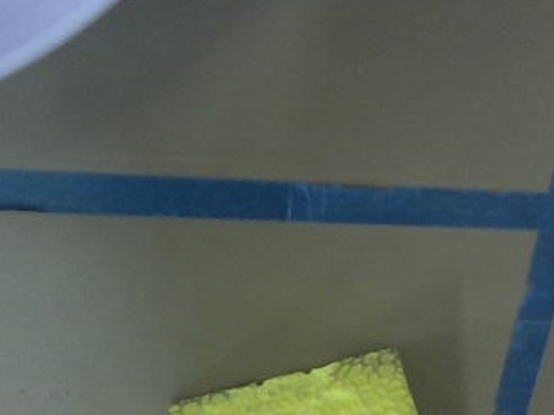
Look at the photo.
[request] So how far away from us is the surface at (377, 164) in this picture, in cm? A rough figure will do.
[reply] 18 centimeters
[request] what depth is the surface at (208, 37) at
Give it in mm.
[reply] 161 millimeters
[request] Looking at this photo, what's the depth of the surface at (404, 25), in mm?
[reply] 164 millimeters
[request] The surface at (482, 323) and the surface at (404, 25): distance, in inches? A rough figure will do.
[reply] 3 inches
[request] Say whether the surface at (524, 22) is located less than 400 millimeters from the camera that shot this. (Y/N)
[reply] Y
